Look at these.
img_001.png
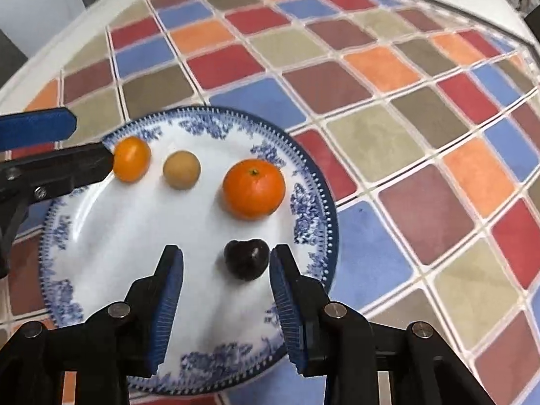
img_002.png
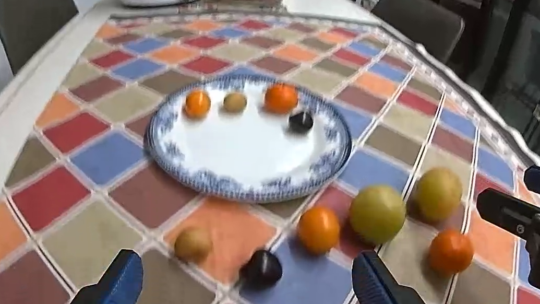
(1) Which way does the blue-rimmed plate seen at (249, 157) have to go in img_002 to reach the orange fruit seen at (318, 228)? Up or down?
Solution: down
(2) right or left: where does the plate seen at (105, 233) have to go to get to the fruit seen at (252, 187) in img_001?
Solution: right
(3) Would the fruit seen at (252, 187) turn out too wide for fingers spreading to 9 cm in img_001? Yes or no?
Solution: no
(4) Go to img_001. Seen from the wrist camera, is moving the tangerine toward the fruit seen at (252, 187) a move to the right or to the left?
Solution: right
